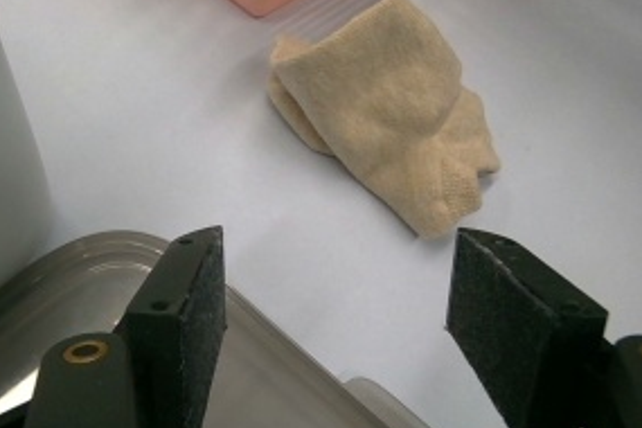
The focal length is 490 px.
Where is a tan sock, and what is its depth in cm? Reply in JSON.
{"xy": [393, 113], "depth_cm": 17.5}
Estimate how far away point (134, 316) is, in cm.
7.3
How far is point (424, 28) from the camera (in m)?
0.167
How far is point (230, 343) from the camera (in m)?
0.155
